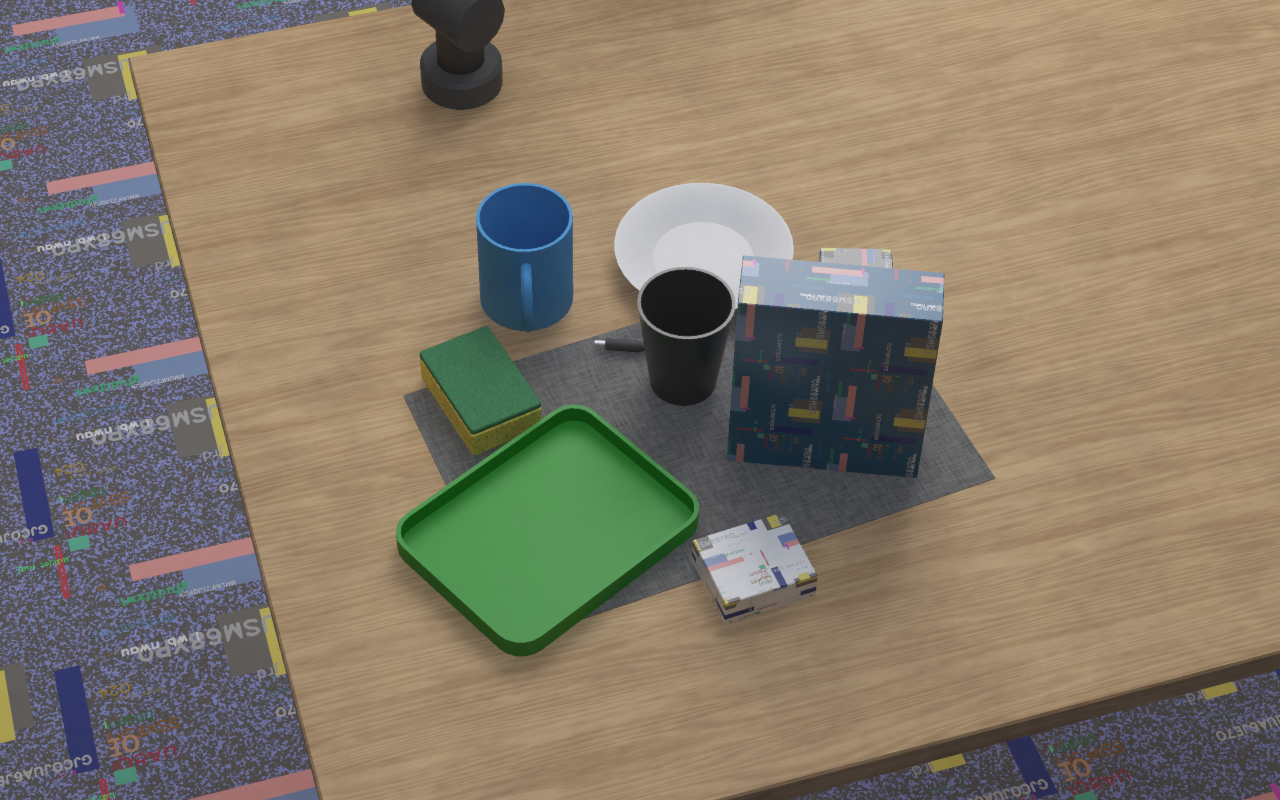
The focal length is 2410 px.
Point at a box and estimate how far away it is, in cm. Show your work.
Location: (754, 568)
Opposite edges: (704, 583), (803, 552)
Apparent size = √((803 − 704)² + (583 − 552)²) = 104 px
Real size ≈ 8.9 cm
Distance from the camera = focal length × real size ÷ apparent size = 2410 × 8.9 ÷ 104 = 206.2 cm
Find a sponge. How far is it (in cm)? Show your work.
Location: (480, 389)
Opposite edges: (443, 410), (514, 364)
Apparent size = √((514 − 443)² + (410 − 364)²) = 85 px
Real size ≈ 7.7 cm
Distance from the camera = focal length × real size ÷ apparent size = 2410 × 7.7 ÷ 85 = 218.3 cm
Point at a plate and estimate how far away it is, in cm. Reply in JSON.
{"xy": [699, 232], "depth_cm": 231.3}
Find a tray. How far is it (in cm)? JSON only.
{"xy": [547, 529], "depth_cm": 207.9}
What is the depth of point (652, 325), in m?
2.098
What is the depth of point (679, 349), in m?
2.102
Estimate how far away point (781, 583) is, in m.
2.013
